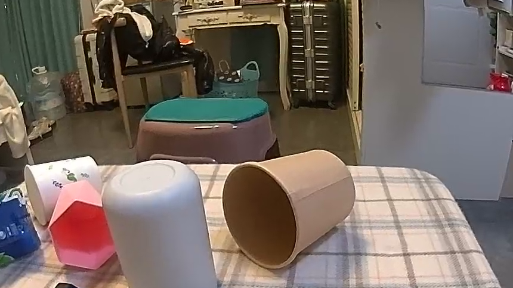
Suppose the picture is rotated 270 degrees counterclockwise. Is the white cup near (47,179) then in the bottom or top half?
=> top
If you cut the photo vertically between the white cup near (47,179) and the brown paper cup near (315,182), would the brown paper cup near (315,182) be on the left-hand piece?
=> no
